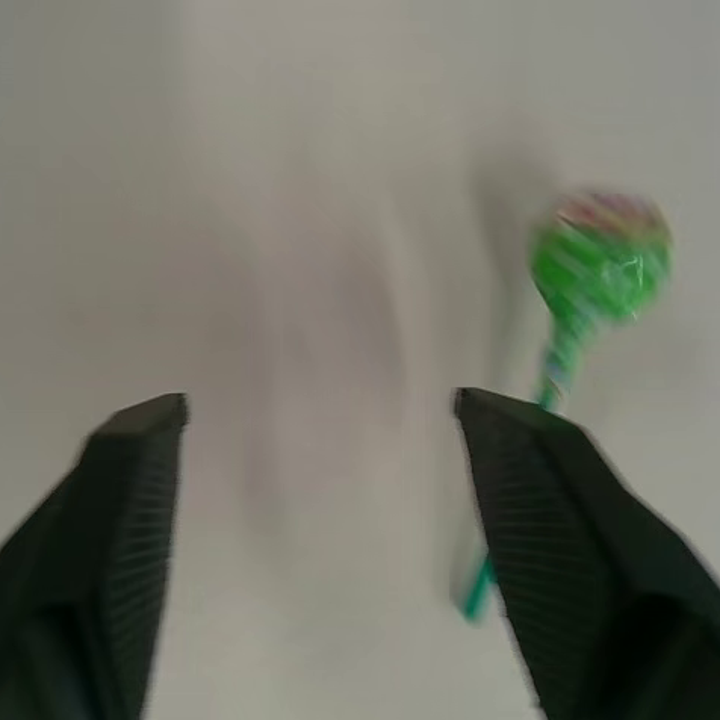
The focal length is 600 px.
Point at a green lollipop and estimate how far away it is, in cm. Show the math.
Pixel: (602, 256)
Opposite edges: (534, 248), (617, 323)
Span in the image = sqrt((617 - 534)**2 + (323 - 248)**2) = 112 px
True span ~ 2.1 cm
Depth = focal length * true span / span in the image = 600 * 2.1 / 112 = 11.2 cm
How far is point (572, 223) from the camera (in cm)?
11.4
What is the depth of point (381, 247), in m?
0.12
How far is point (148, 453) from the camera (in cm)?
7.7
